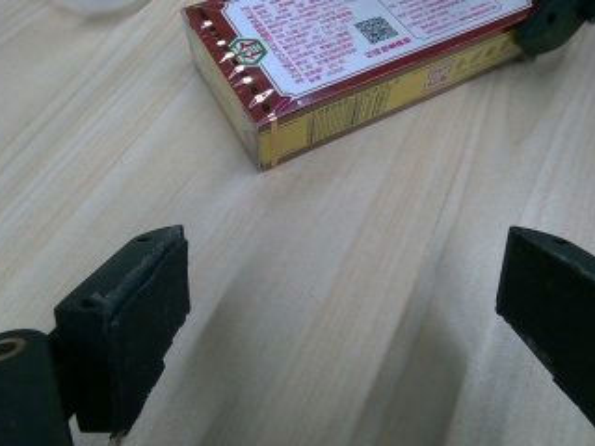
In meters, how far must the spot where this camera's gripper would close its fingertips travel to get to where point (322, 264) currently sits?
0.012

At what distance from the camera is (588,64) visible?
164 millimetres

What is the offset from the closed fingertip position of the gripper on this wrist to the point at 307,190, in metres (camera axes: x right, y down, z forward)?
(-0.009, -0.018, 0.022)

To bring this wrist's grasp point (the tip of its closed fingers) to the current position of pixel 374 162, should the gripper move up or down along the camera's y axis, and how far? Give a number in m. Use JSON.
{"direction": "up", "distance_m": 0.029}

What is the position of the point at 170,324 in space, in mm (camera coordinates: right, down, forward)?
(-26, 21, 83)

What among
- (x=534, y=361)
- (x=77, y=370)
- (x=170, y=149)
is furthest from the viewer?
(x=170, y=149)

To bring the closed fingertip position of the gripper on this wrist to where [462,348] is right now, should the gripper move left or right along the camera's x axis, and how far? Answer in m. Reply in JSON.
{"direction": "right", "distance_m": 0.034}

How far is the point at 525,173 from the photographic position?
0.139m

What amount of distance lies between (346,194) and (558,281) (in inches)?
2.81

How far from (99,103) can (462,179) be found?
0.133 metres

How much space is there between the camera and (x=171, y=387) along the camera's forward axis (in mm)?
107

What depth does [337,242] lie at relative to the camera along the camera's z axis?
12.7cm

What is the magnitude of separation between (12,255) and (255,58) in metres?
0.095

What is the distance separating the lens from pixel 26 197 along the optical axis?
132 mm

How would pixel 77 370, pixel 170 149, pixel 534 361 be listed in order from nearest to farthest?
pixel 77 370 < pixel 534 361 < pixel 170 149

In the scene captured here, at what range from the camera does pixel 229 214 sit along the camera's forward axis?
0.428 ft

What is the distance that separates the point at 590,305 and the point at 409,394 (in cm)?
5.5

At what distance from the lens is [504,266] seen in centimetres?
9.0

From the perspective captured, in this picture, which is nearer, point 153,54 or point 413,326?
point 413,326

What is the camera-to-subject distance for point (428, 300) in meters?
0.119

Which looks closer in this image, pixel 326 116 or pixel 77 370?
pixel 77 370

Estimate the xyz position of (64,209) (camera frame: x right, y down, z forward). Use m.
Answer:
(-0.074, -0.004, 0.130)

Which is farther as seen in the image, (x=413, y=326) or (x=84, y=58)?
(x=84, y=58)

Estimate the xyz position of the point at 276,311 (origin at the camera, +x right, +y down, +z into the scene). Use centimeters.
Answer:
(-0.6, 2.6, 11.7)

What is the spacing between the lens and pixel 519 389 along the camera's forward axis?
0.108 metres

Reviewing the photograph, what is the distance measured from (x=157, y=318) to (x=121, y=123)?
9.4cm

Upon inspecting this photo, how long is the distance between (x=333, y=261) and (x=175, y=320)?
0.177ft
